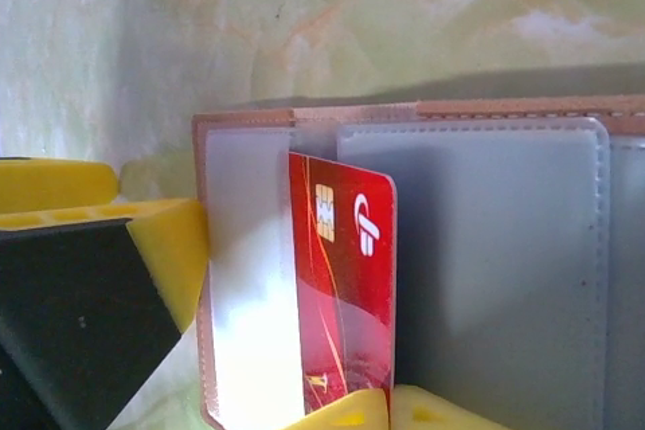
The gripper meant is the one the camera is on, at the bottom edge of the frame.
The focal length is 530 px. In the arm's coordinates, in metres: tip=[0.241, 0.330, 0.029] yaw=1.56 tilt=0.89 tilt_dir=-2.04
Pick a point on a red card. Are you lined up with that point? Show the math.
Red card: at (344, 276)
Spot straight below the gripper: (443, 389)
Gap right in the image ~ -0.019 m
Gap up in the image ~ 0.021 m
Image right, in the arm's axes = (cos(yaw), sin(yaw)) = (cos(1.56), sin(1.56)) = (0.011, 1.000)
Image up, in the arm's axes = (-sin(yaw), cos(yaw)) = (-1.000, 0.011)
Move = gap right * image right + gap up * image up = -0.019 * (0.011, 1.000) + 0.021 * (-1.000, 0.011) = (-0.021, -0.019) m
New position = tip + move = (0.241, 0.330) + (-0.021, -0.019) = (0.220, 0.311) m
Distance to move = sqrt((-0.021)**2 + (-0.019)**2) = 0.028 m
Lined up (within 0.02 m)? 0.028 >= 0.02, so no
